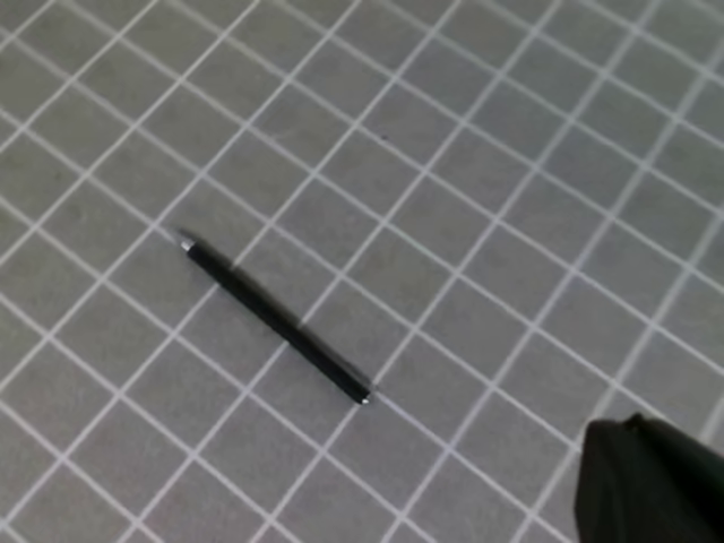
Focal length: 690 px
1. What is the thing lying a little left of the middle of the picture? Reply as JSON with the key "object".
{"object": "a slim black rod with shiny tips, like a pen or pen shaft"}
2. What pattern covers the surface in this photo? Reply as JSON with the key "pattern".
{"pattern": "a grid of pale crossing lines"}
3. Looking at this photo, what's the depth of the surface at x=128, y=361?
About 35.4 centimetres.
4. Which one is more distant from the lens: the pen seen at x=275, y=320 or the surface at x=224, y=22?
The surface at x=224, y=22.
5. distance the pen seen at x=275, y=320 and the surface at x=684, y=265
About 24.0 centimetres.
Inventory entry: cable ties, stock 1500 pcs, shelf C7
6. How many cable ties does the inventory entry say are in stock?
1500 pcs
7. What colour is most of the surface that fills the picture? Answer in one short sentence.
Most of the surface is grey.
